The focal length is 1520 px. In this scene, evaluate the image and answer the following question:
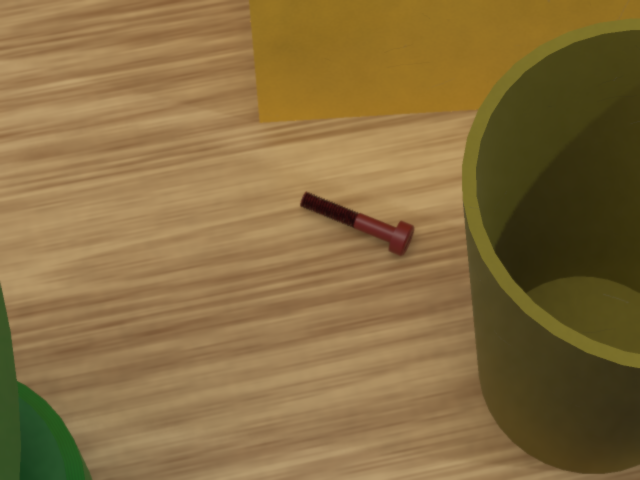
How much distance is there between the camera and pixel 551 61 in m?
0.336

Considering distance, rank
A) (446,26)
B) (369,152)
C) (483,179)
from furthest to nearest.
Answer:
(369,152) > (446,26) > (483,179)

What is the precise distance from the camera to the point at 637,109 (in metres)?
0.360

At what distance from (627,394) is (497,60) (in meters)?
0.137

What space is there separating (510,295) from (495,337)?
3.8 centimetres

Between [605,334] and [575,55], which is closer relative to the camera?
[575,55]

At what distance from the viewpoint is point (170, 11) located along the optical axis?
0.468m

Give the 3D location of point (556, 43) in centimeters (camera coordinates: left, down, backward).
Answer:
(-5.2, -4.3, -33.5)

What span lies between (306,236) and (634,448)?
0.114 m

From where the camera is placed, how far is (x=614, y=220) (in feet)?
1.309

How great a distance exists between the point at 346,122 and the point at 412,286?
56 millimetres

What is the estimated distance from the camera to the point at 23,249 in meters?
0.433

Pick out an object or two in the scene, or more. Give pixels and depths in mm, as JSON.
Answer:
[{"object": "bolt", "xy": [362, 222], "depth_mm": 428}]

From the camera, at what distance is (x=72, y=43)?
464 millimetres

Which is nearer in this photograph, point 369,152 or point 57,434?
point 57,434

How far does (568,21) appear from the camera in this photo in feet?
1.355

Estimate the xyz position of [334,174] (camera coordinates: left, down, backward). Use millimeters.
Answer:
(-4, -19, -443)

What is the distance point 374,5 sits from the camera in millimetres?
400
